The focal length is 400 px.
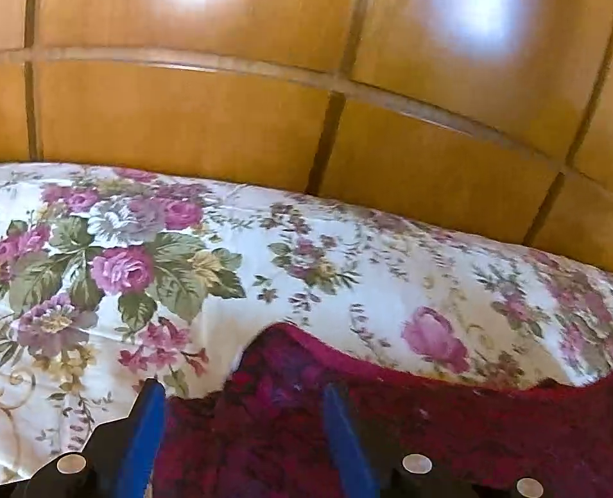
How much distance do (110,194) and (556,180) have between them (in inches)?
25.40

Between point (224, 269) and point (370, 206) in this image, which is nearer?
point (224, 269)

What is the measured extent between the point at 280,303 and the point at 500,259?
12.62 inches

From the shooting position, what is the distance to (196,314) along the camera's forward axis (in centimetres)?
28.0

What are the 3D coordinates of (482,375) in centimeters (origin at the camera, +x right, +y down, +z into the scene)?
(15.4, 10.3, 30.4)

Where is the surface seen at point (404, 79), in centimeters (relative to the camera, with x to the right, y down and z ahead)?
(12.7, -21.3, 45.9)

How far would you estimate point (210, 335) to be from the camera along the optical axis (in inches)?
10.58

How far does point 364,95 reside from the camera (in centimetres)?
46.9

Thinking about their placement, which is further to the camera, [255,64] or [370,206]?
[370,206]

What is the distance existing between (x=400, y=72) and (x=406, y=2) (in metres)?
0.092

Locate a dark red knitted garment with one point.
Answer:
(471, 472)

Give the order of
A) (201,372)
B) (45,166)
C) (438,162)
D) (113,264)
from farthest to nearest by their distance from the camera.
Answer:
(438,162) > (45,166) > (113,264) > (201,372)

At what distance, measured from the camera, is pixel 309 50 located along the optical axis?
431 millimetres

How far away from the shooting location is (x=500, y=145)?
0.518m

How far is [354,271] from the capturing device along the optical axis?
1.201ft

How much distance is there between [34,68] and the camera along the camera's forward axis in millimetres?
387

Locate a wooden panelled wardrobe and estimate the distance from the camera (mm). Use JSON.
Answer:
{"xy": [181, 119], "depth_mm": 463}

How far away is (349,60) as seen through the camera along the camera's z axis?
1.448 feet

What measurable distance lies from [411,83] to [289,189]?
0.218m
